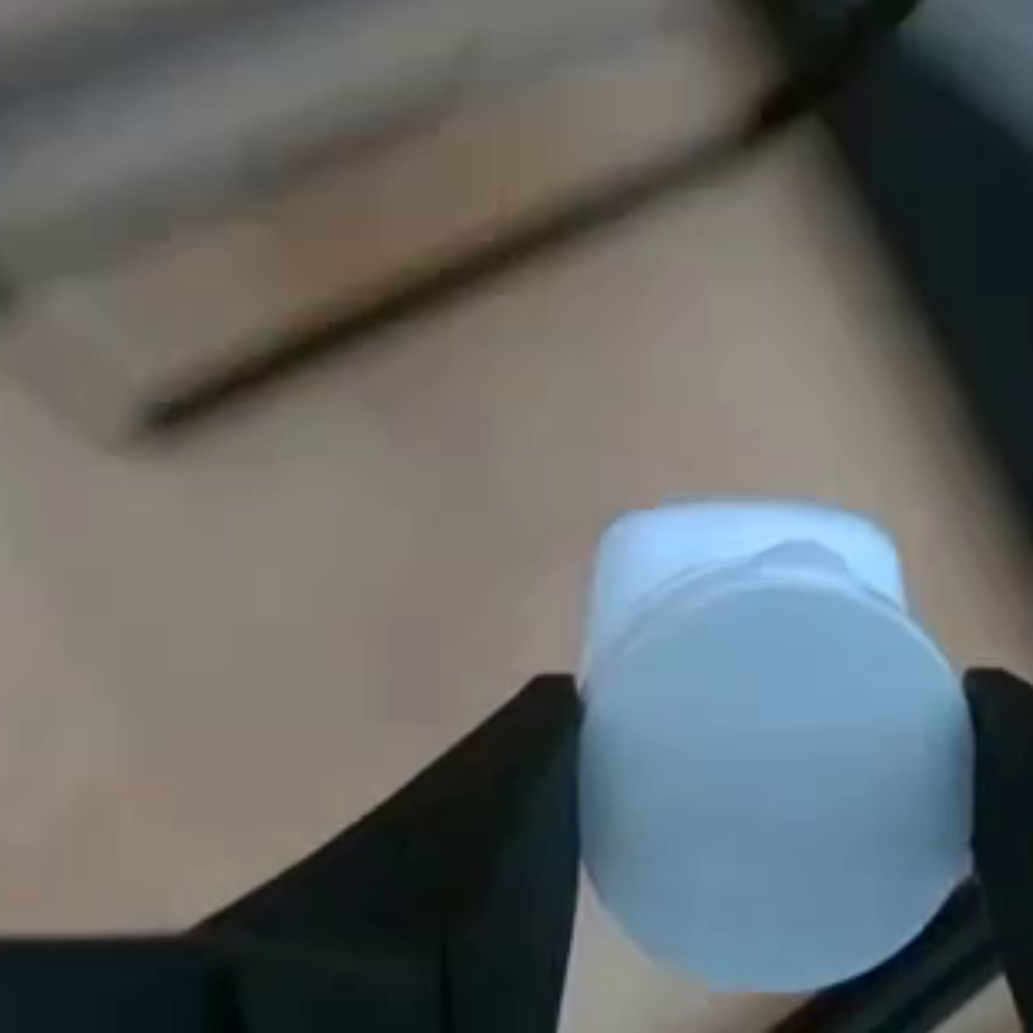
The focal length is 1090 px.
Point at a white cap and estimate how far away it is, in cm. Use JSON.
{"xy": [776, 742], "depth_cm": 9.9}
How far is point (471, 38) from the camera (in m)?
0.313
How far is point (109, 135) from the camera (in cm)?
28.3
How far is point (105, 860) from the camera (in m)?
0.276
